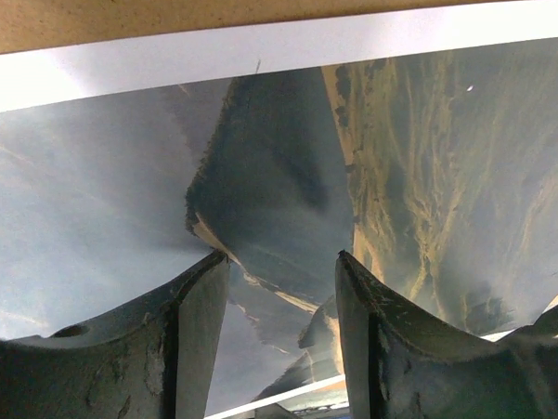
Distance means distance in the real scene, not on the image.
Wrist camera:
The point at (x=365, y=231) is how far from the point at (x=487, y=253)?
8.7 cm

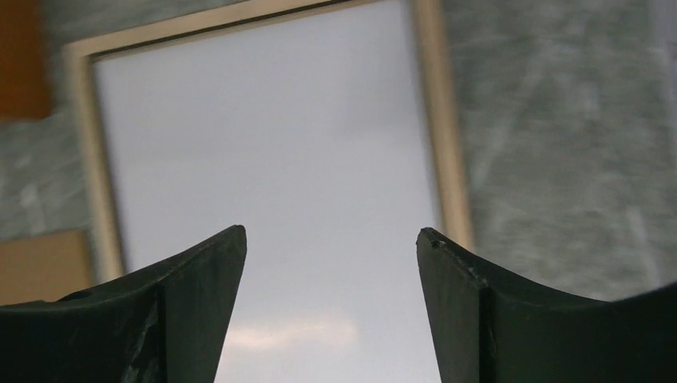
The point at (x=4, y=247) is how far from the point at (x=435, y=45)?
47.4 cm

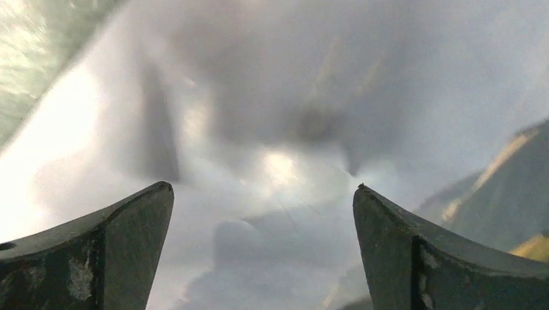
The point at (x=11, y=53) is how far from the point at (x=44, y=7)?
2.2 cm

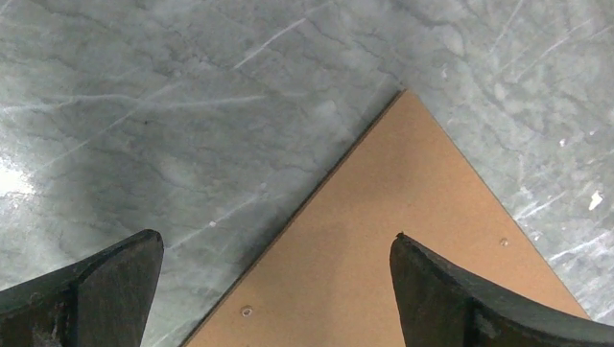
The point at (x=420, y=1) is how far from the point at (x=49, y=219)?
16.0 cm

